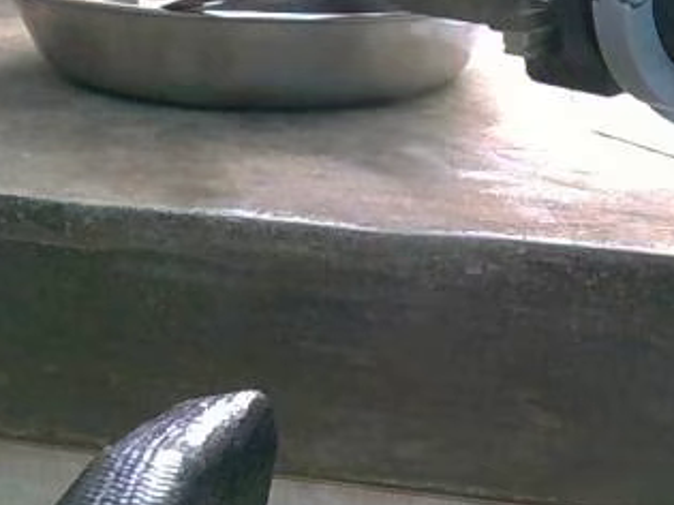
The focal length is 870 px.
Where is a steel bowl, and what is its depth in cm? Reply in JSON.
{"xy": [110, 39], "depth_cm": 26.8}
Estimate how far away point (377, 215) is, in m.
0.214
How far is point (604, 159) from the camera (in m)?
0.267
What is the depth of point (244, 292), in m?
0.217
